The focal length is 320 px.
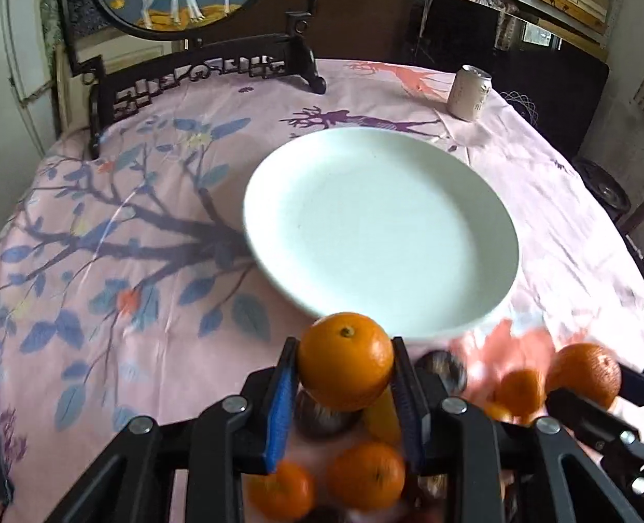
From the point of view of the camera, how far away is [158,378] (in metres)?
0.197

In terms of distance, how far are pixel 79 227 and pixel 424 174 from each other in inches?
15.52

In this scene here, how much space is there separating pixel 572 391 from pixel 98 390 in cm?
29.7

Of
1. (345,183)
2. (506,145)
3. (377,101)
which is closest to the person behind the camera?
(345,183)

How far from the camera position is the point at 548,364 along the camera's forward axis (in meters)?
0.214

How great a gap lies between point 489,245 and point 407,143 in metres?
0.151

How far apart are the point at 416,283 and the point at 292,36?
0.454 metres

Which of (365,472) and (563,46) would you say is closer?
(365,472)

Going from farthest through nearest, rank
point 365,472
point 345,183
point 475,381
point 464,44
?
point 464,44, point 345,183, point 475,381, point 365,472

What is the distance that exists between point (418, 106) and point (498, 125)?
0.155 metres

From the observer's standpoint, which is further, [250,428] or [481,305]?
[481,305]

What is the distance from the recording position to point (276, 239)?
0.856 feet

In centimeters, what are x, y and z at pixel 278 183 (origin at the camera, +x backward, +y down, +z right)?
(-29.6, -7.4, -4.2)

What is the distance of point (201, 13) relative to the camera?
341 mm

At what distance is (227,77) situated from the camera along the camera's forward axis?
0.497 meters

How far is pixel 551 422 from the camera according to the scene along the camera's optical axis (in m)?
0.058

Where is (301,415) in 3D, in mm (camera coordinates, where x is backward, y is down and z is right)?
(-177, 93, -14)

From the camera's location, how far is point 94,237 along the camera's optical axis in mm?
271

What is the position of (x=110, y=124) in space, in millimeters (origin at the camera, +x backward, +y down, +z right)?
(-396, -219, -345)

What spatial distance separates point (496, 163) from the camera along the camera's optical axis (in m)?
0.379

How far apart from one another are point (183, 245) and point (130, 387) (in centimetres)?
13.3

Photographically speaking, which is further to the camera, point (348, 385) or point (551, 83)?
point (551, 83)

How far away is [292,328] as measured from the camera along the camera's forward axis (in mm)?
228
